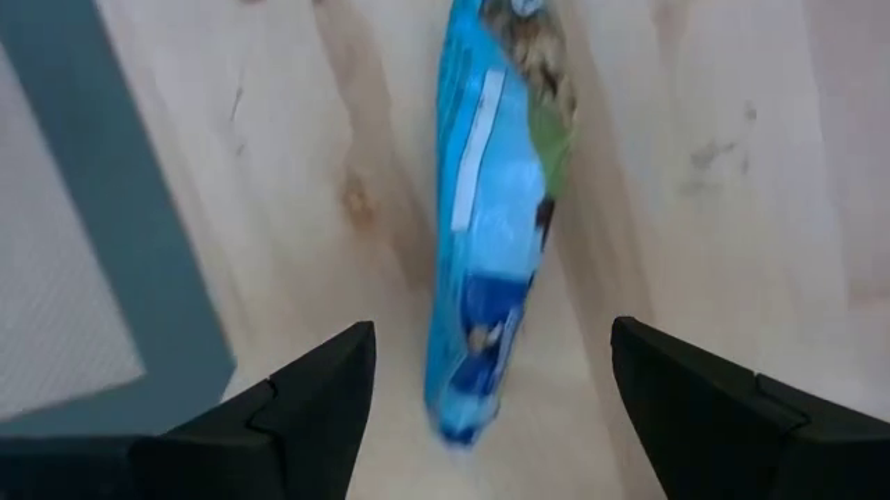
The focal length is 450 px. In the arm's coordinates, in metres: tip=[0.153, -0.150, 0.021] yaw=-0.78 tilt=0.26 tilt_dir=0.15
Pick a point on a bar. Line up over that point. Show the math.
Bar: pixel (495, 238)
Going straight down, the gripper lands at: (490, 332)
Offset right in the image ≈ 0.002 m
Offset up in the image ≈ 0.023 m
Image right, in the arm's axes = (cos(yaw), sin(yaw)) = (cos(-0.78), sin(-0.78)) = (0.711, -0.703)
Image up, in the arm's axes = (-sin(yaw), cos(yaw)) = (0.703, 0.711)
Move = offset right × image right + offset up × image up = 0.002 × (0.711, -0.703) + 0.023 × (0.703, 0.711) = (0.018, 0.015) m
New position = tip + move = (0.153, -0.150) + (0.018, 0.015) = (0.171, -0.135) m
Distance to move = √(0.018² + 0.015²) = 0.023 m
Lined up already (within 0.02 m)? 0.023 ≥ 0.02, so no
